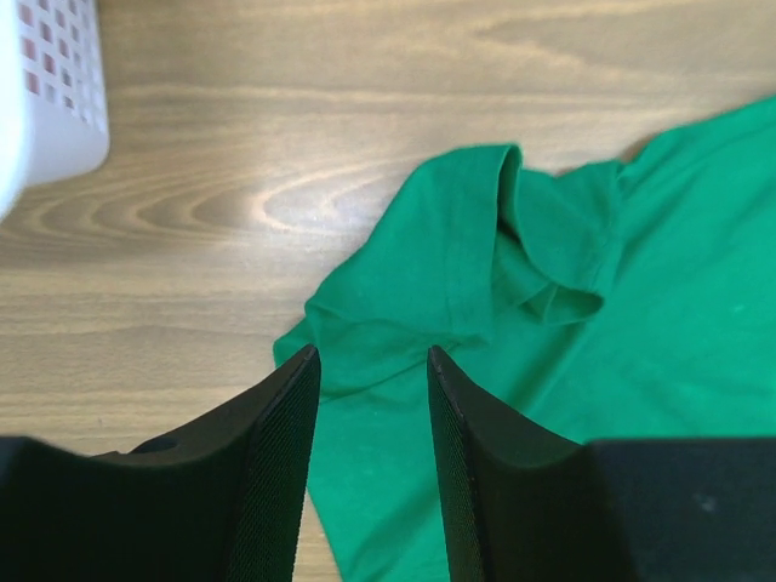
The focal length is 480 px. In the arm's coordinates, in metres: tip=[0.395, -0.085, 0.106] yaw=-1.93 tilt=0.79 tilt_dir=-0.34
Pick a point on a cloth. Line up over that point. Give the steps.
Cloth: pixel (602, 294)
Going straight down, the gripper lands at: (380, 326)
Gap right in the image ≈ 0.099 m
Gap up in the image ≈ 0.014 m
Image right, in the arm's axes = (cos(yaw), sin(yaw)) = (cos(-1.93), sin(-1.93)) = (-0.352, -0.936)
Image up, in the arm's axes = (-sin(yaw), cos(yaw)) = (0.936, -0.352)
Move = gap right · image right + gap up · image up = 0.099 · (-0.352, -0.936) + 0.014 · (0.936, -0.352) = (-0.022, -0.098) m
Target = tip + move = (0.395, -0.085) + (-0.022, -0.098) = (0.373, -0.183) m
Length of the move = √((-0.022)² + (-0.098)²) = 0.100 m
Lined up already (within 0.02 m)? 0.100 ≥ 0.02, so no
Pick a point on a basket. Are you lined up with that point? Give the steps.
Basket: pixel (52, 96)
Going straight down, the gripper lands at: (380, 326)
Gap right in the image ≈ -0.113 m
Gap up in the image ≈ 0.089 m
Image right, in the arm's axes = (cos(yaw), sin(yaw)) = (cos(-1.93), sin(-1.93)) = (-0.352, -0.936)
Image up, in the arm's axes = (-sin(yaw), cos(yaw)) = (0.936, -0.352)
Move = gap right · image right + gap up · image up = -0.113 · (-0.352, -0.936) + 0.089 · (0.936, -0.352) = (0.123, 0.074) m
Target = tip + move = (0.395, -0.085) + (0.123, 0.074) = (0.518, -0.011) m
Length of the move = √(0.123² + 0.074²) = 0.144 m
Lined up (within 0.02 m)? 0.144 ≥ 0.02, so no
